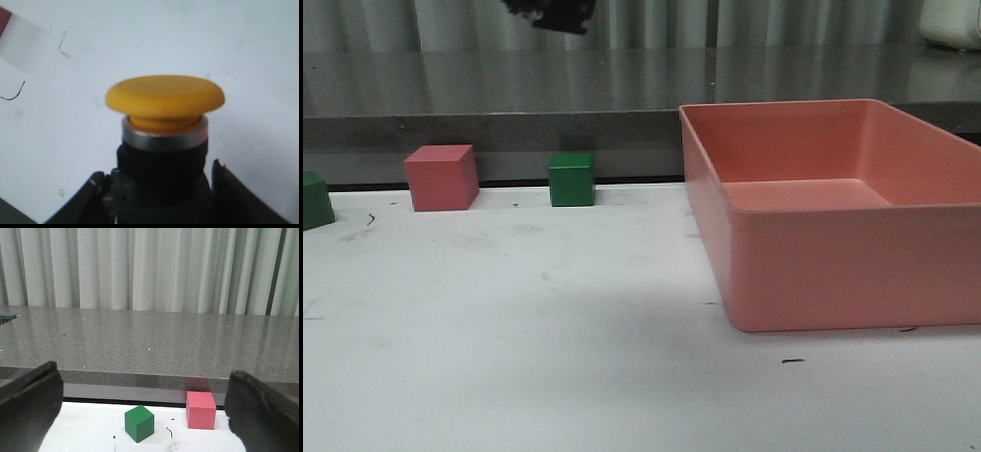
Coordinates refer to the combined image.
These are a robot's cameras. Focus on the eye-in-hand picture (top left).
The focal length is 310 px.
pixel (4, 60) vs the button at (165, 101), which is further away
pixel (4, 60)

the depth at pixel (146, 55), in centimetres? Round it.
~36 cm

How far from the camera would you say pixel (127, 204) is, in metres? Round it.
~0.09 m

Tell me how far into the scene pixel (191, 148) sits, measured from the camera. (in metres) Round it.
~0.09 m

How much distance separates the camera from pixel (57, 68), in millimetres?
~388 mm

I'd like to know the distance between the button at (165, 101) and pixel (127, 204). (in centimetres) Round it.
~3 cm

